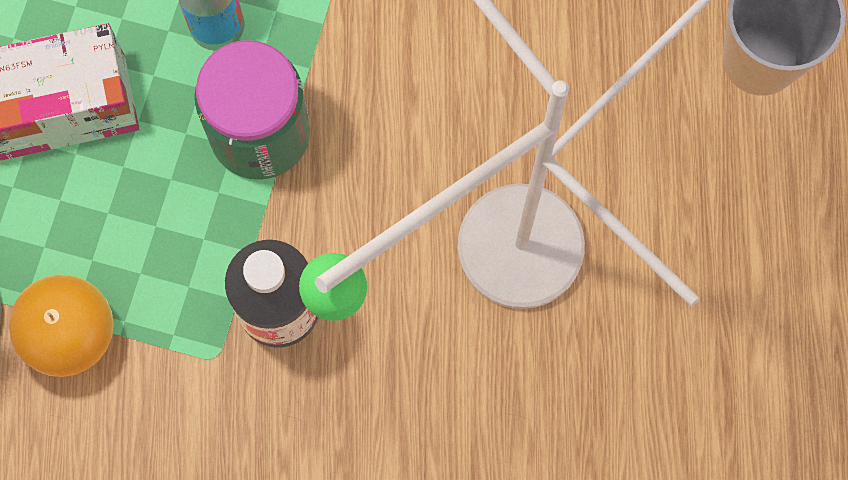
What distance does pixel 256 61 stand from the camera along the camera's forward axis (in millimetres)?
1311

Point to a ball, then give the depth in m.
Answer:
(337, 296), 0.969 m

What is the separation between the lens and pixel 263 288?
124.6cm

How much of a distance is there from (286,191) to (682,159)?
333 mm

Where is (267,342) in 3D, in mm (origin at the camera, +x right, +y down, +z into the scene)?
(-126, 83, 1358)

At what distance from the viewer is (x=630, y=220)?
4.607 feet

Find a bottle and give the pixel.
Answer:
(269, 293)

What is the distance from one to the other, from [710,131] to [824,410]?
25.1 centimetres

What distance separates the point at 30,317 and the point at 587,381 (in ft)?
1.464

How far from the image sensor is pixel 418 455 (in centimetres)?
135.7

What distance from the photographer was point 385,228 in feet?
4.600

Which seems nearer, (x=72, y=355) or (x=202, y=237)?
(x=72, y=355)

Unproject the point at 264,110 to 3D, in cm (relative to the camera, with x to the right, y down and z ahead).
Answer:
(-12.3, -10.0, 130.1)

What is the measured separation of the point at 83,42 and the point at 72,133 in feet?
0.260

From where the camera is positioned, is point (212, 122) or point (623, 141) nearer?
point (212, 122)

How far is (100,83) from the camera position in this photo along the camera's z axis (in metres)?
1.350

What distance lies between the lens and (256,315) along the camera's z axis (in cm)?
127.8

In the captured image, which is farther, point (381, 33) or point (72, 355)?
point (381, 33)

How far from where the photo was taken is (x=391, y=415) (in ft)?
4.478
